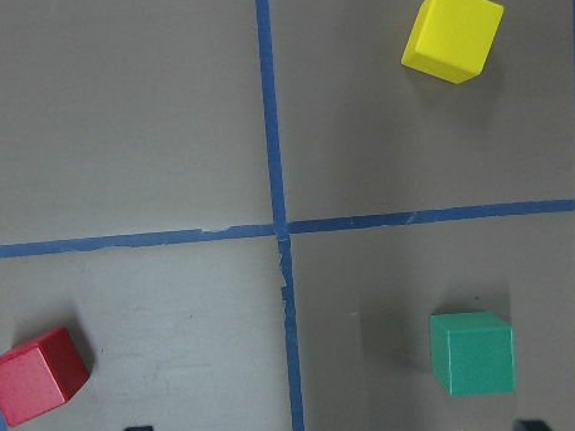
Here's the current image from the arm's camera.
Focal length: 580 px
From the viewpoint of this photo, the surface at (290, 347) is 469 mm away.
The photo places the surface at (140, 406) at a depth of 471 mm.
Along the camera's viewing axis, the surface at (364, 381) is 473 mm out.
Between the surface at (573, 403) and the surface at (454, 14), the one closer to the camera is the surface at (454, 14).
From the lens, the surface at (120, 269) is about 462 mm away.
